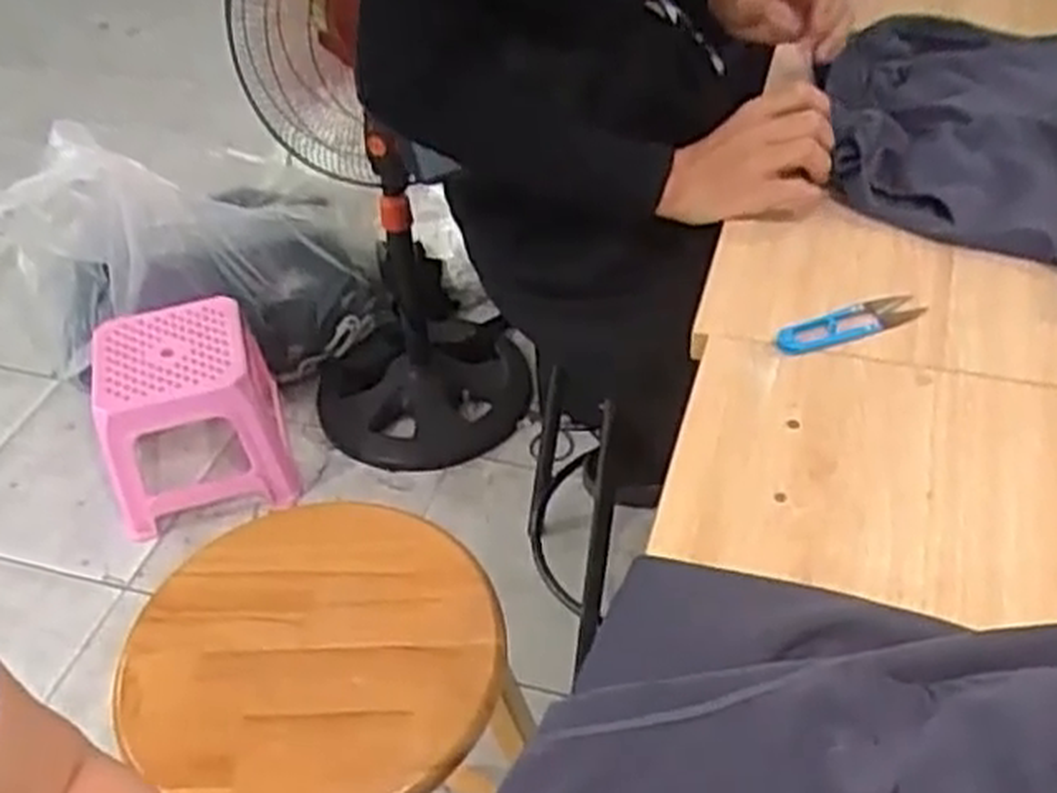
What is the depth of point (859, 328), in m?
0.768
